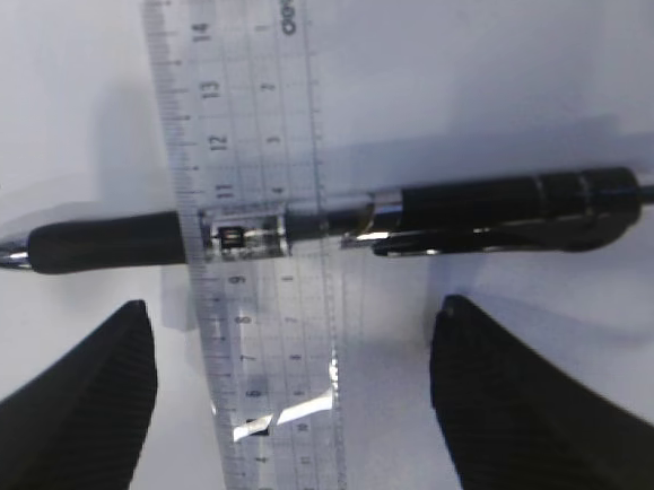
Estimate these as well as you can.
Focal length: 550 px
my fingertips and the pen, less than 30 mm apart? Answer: No.
